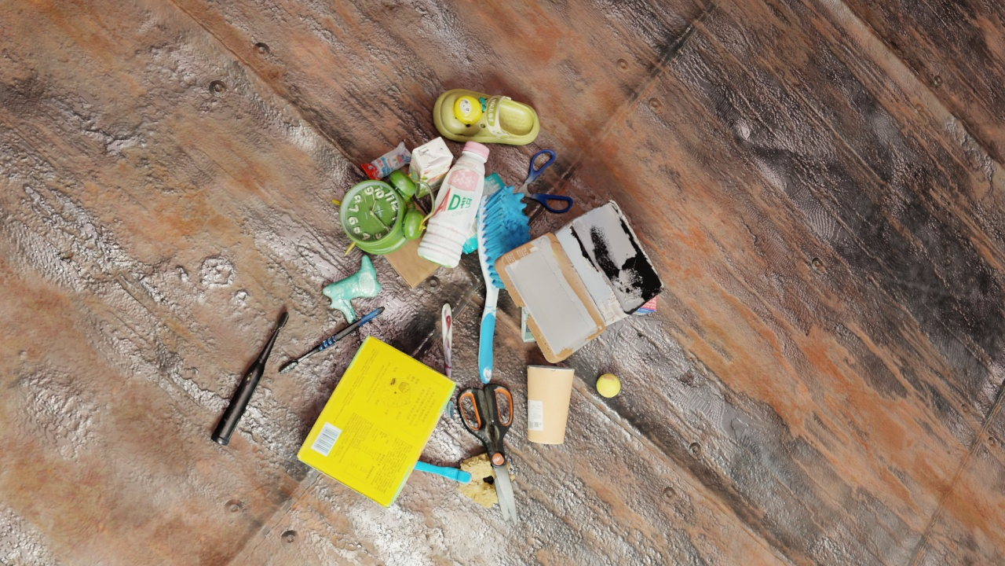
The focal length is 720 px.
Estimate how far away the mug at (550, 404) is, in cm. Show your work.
Edges: (550, 366), (547, 444)
Physical size across the view ≈ 12.9 cm
Apparent size = sqrt((550 - 547)^2 + (444 - 366)^2) = 78 px
Depth = focal length * physical size / apparent size = 720 * 12.9 / 78 = 119.1 cm
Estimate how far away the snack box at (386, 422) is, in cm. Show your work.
Edges: (414, 358), (344, 485)
Physical size across the view ≈ 21.9 cm
Apparent size = sqrt((414 - 344)^2 + (485 - 358)^2) = 145 px
Depth = focal length * physical size / apparent size = 720 * 21.9 / 145 = 108.7 cm
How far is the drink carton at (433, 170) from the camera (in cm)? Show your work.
Edges: (410, 176), (452, 154)
Physical size across the view ≈ 7.6 cm
Apparent size = sqrt((452 - 410)^2 + (176 - 154)^2) = 47 px
Depth = focal length * physical size / apparent size = 720 * 7.6 / 47 = 116.4 cm
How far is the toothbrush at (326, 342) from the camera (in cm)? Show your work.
Edges: (279, 372), (384, 308)
Physical size across the view ≈ 19.1 cm
Apparent size = sqrt((384 - 279)^2 + (372 - 308)^2) = 123 px
Depth = focal length * physical size / apparent size = 720 * 19.1 / 123 = 111.8 cm
